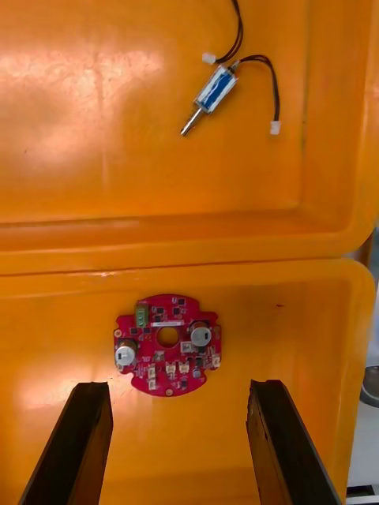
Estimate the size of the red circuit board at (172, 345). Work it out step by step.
Real size ≈ 9.0 cm
Opposite edges: (114, 345), (220, 345)
Size in pixels = 220 - 114 = 106 px
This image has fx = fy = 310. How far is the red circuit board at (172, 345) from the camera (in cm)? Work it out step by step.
Depth = focal length * real size / size in pixels = 310 * 9.0 / 106 = 26.3 cm
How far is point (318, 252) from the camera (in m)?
0.19
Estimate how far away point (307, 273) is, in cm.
19.5
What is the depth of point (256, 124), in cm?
23.3
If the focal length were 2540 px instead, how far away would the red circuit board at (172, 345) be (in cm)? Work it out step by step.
Depth = focal length * real size / size in pixels = 2540 * 9.0 / 106 = 215.7 cm
